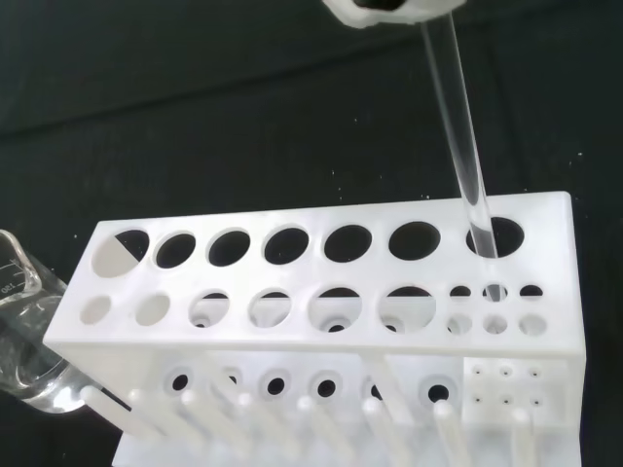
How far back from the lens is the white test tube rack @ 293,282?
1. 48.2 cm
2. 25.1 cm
2
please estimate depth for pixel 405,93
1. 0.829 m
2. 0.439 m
2
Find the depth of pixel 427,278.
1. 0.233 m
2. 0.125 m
1
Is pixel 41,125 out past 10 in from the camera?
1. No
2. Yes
2
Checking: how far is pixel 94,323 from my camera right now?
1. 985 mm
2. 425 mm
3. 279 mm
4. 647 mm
3
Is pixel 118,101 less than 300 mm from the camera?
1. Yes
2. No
2
